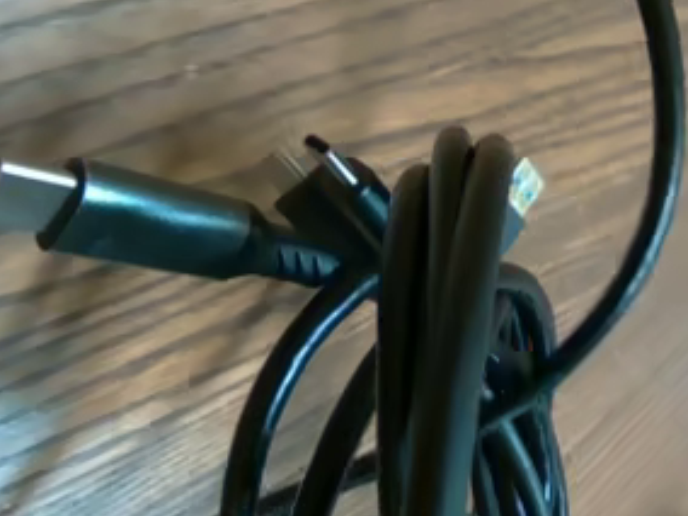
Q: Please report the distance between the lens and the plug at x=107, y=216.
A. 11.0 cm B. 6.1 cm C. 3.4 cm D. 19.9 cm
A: A. 11.0 cm
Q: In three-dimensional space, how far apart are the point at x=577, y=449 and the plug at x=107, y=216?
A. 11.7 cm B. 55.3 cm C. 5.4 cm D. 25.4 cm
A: D. 25.4 cm
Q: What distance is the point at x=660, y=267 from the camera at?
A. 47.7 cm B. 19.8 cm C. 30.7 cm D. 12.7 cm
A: C. 30.7 cm
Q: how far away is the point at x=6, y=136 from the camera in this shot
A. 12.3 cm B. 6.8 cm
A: A. 12.3 cm
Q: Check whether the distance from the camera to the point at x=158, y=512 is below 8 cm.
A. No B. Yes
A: A. No
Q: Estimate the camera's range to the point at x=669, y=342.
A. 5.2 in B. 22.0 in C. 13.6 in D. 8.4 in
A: C. 13.6 in
